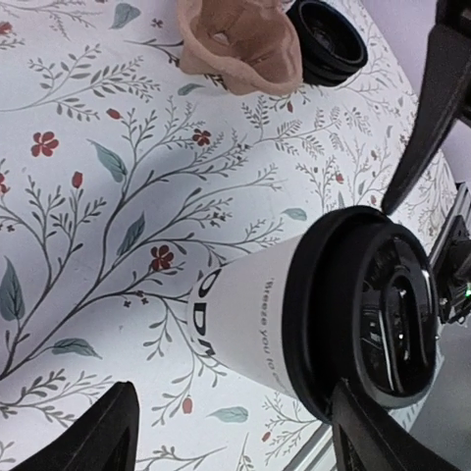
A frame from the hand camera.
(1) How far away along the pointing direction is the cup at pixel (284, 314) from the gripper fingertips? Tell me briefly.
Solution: Around 1.9 centimetres forward.
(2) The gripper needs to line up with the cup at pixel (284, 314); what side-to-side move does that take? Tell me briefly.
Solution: About 1.5 centimetres right, I think.
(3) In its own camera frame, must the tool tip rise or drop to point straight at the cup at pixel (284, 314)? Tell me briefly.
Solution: In the picture, up.
